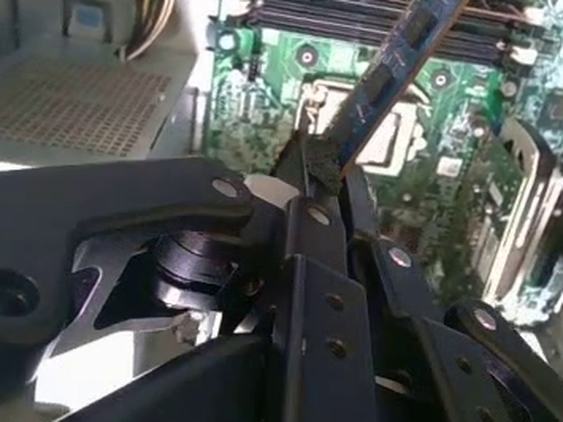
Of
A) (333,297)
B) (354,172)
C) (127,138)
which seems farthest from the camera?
(127,138)

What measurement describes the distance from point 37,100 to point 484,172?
230 mm

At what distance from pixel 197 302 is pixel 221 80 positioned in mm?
255

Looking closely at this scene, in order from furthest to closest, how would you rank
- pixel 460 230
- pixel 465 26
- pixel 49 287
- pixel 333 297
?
pixel 460 230 > pixel 465 26 > pixel 333 297 > pixel 49 287

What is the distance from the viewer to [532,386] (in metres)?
0.100

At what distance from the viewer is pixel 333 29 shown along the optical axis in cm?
32.5

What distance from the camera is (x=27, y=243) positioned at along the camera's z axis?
0.250 feet

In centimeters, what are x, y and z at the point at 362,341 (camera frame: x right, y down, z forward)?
(1.1, 1.8, 8.6)

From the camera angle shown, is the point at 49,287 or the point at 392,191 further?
the point at 392,191

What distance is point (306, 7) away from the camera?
31.8cm

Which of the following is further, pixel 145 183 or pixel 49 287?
pixel 145 183

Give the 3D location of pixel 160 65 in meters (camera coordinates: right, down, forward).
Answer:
(-0.062, -0.075, 0.326)

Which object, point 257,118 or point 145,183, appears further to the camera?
point 257,118

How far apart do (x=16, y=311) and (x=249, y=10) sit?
270mm

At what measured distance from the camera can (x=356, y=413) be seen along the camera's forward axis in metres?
0.072

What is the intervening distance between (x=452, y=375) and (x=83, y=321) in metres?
0.053

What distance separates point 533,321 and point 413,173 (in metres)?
0.149

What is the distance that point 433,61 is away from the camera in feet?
1.105

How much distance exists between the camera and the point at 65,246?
7.9 cm

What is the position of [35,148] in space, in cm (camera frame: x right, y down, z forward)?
(-8.9, -2.3, 23.0)

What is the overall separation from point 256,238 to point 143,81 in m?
0.212

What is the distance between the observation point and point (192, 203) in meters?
0.101

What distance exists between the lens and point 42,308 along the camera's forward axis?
6.9 centimetres
